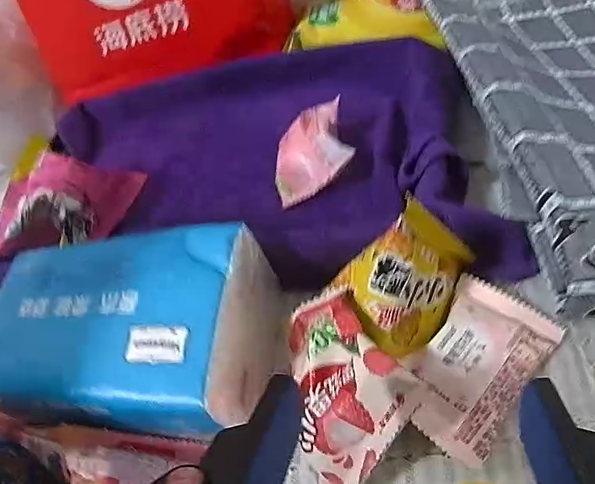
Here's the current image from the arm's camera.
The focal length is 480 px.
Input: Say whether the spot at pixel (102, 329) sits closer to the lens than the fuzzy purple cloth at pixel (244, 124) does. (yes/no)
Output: yes
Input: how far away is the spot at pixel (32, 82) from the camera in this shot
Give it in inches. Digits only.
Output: 17
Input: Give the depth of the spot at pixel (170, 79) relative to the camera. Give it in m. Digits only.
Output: 0.40
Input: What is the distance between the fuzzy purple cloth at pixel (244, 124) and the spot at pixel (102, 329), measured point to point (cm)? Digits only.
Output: 22
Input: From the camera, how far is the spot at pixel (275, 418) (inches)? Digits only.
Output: 4
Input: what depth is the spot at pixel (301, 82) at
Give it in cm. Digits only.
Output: 37
